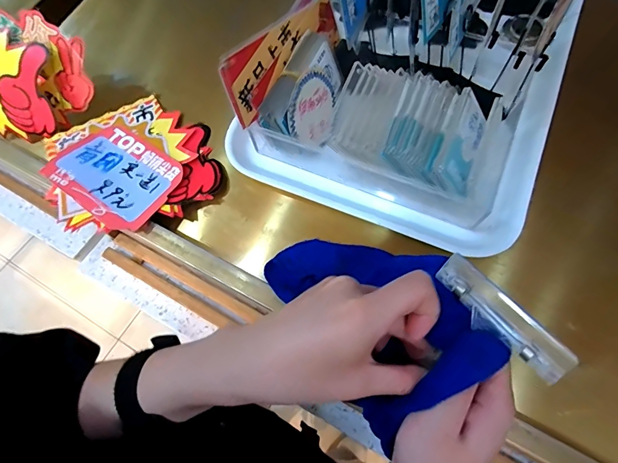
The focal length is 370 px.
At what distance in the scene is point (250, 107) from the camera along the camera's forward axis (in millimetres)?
340

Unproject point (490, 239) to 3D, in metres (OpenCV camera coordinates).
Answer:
(0.165, 0.007, 0.339)

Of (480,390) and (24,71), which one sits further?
(24,71)

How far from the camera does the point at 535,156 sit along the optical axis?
1.186 feet

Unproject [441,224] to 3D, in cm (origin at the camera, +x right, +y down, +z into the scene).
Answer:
(13.0, -0.7, 36.5)

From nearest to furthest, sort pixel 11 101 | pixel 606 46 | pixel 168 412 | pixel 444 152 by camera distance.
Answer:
pixel 168 412 < pixel 444 152 < pixel 11 101 < pixel 606 46

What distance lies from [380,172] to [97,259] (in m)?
0.651

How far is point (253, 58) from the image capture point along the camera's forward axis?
1.078 ft

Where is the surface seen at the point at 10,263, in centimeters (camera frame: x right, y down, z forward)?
(-120.6, 12.9, 150.5)

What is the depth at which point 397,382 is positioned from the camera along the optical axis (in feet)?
0.702

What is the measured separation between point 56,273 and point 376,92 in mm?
1696

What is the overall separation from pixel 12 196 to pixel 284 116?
79.6 cm

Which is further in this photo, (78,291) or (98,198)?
(78,291)

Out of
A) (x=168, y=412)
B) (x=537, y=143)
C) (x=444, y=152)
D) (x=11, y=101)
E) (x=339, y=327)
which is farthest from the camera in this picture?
(x=11, y=101)

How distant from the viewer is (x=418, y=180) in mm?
320

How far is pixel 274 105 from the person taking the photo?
335 mm

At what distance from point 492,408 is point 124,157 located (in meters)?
0.394

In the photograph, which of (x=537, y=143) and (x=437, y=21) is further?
(x=537, y=143)

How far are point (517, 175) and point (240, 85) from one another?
277 millimetres

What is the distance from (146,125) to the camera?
16.45 inches

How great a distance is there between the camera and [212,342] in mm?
242

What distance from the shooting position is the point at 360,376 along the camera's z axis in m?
0.206

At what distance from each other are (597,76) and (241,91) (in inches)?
25.22
